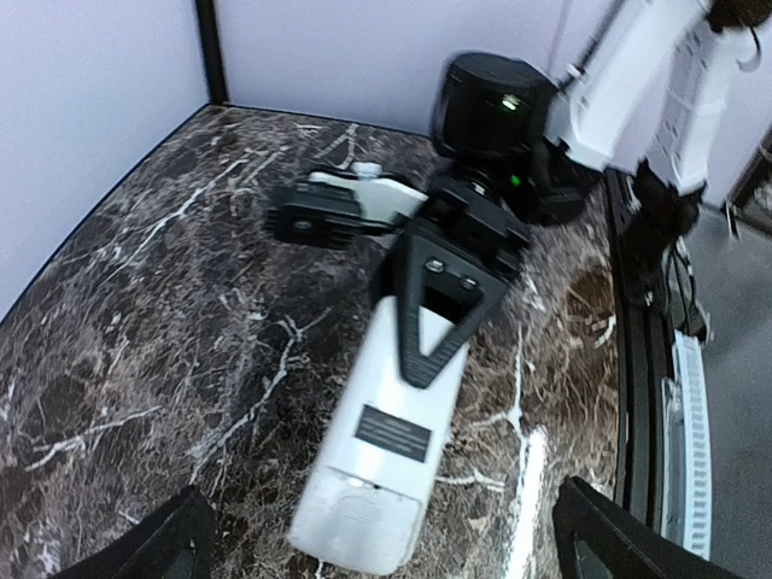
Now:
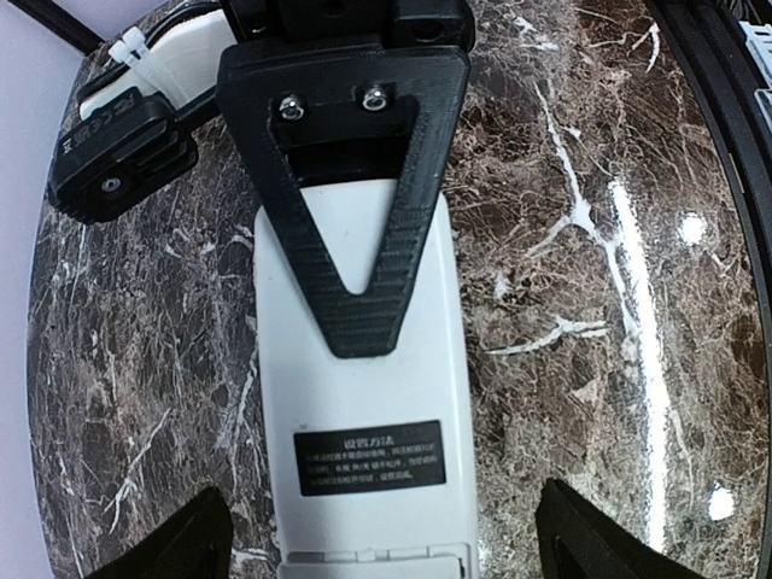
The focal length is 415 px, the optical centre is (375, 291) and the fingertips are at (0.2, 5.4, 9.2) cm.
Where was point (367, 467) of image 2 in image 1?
[391, 437]
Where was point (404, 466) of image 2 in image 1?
[409, 445]
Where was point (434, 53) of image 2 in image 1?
[499, 279]
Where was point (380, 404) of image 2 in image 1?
[409, 411]
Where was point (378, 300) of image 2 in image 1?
[431, 363]
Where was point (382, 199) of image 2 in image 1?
[445, 327]
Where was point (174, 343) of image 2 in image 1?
[192, 363]
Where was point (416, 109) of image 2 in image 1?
[480, 298]
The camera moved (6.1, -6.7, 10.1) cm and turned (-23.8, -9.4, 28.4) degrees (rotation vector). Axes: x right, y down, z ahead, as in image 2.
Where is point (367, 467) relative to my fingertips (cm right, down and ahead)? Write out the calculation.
Match in image 1: (391, 437)
Lens distortion: small
With the camera's turn undone = (391, 437) rotated by (23.8, 9.4, -28.4) degrees = (481, 226)
Parallax in y = 226 − 467 = -241 px
Pixels from centre = 226 − 291 = -65 px
Depth = (focal length × move down − pixels from centre × move ahead) / parallax = (415 × (-6.7) − (-65) × 10.1) / (-241) = (-2780.5 − (-656.5)) / (-241) = -2124 / (-241) = 8.8 cm
Right of the camera ≈ -0.2 cm
Down from the camera ≈ 4.0 cm
Offset = (right, down, depth) − fingertips = (-0.2, 4.0, 8.8) − (0.2, 5.4, 9.2) = (-0.4, -1.4, -0.4) cm
Between the fingers? maybe
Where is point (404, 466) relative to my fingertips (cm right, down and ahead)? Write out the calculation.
Match in image 1: (409, 445)
Lens distortion: small
With the camera's turn undone = (409, 445) rotated by (23.8, 9.4, -28.4) degrees = (501, 224)
Parallax in y = 224 − 466 = -242 px
Pixels from centre = 224 − 291 = -67 px
Depth = (focal length × move down − pixels from centre × move ahead) / parallax = (415 × (-6.7) − (-67) × 10.1) / (-242) = (-2780.5 − (-676.7)) / (-242) = -2103.8 / (-242) = 8.7 cm
Right of the camera ≈ 0.6 cm
Down from the camera ≈ 3.9 cm
Offset = (right, down, depth) − fingertips = (0.6, 3.9, 8.7) − (0.2, 5.4, 9.2) = (0.4, -1.5, -0.5) cm
Between the fingers? maybe
